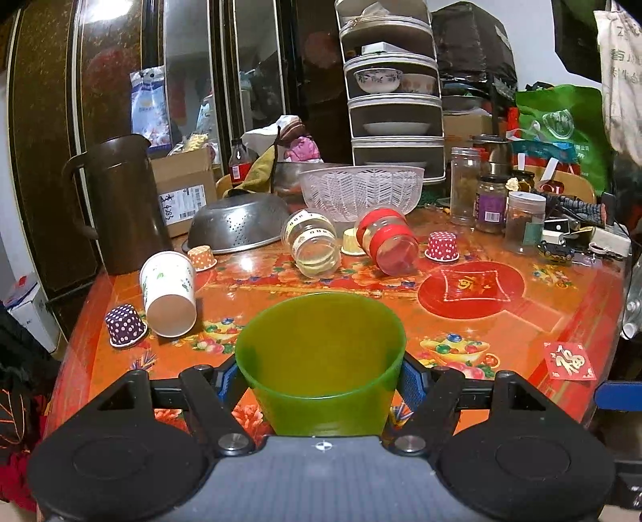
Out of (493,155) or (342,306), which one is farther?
(493,155)

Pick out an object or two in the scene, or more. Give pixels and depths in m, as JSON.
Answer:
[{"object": "paper cup", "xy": [169, 293], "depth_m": 0.259}, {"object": "green cup", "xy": [320, 361], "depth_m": 0.166}]

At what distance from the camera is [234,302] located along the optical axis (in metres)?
0.342

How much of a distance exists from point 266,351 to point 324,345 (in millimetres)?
33

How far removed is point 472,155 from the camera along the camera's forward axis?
0.458m

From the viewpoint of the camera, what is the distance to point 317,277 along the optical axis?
375mm

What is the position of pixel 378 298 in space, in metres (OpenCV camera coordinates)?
(0.063, 0.015, 0.321)

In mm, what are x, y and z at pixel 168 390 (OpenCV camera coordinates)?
(-53, 37, 90)

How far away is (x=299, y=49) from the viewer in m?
1.067

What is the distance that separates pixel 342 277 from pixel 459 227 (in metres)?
0.295

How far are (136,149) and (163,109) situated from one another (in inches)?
24.45

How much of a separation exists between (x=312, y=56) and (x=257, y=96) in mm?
355

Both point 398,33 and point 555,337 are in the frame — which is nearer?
point 555,337

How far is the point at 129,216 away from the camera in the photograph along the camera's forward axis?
465 mm

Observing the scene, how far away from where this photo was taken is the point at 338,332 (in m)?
0.160

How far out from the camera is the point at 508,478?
4.1cm

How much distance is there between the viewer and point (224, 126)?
1086 mm

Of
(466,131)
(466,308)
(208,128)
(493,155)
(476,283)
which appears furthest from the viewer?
(208,128)
